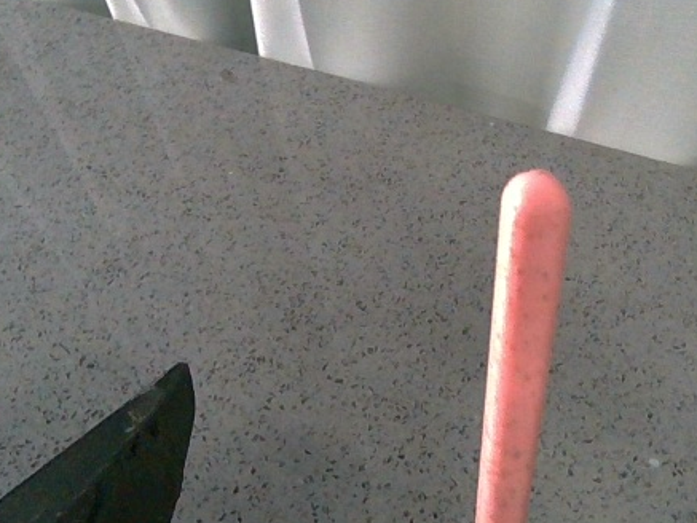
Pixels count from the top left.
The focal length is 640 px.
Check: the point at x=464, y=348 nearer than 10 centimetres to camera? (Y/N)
N
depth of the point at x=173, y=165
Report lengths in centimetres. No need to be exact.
Somewhere near 37 centimetres.
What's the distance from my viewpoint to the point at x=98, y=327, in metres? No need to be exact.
0.31 metres.
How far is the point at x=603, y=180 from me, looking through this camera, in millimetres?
Close to 343 millimetres.
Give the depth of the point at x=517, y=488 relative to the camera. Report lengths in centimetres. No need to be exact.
9 centimetres from the camera.
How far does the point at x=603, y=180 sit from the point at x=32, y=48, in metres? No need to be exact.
That's roughly 0.39 metres.
